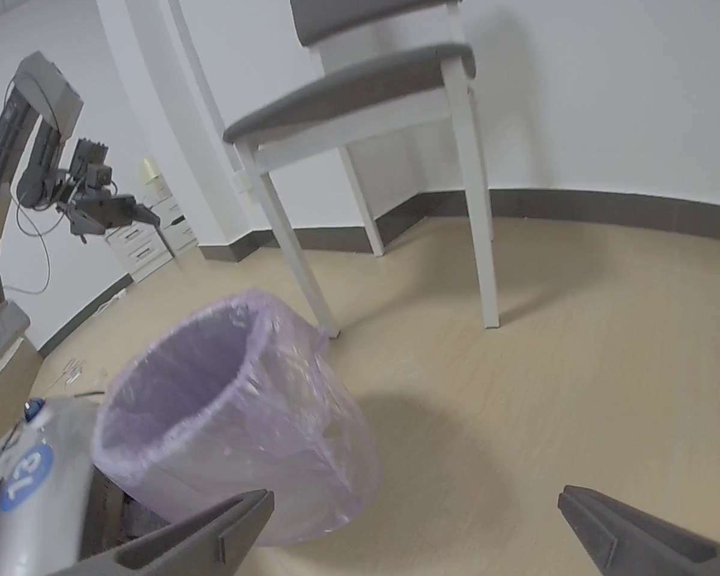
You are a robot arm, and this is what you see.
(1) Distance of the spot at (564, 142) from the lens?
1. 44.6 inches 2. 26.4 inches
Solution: 2
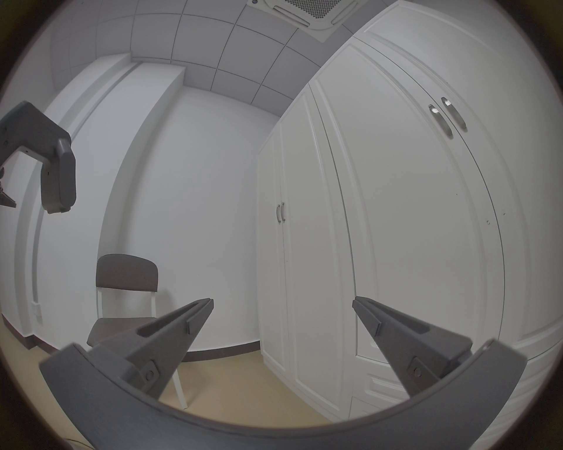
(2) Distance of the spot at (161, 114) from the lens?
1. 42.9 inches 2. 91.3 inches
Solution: 1
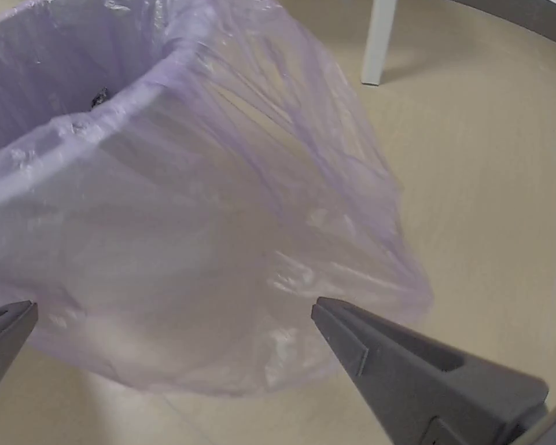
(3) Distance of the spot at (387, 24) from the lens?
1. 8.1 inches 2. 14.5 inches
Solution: 2
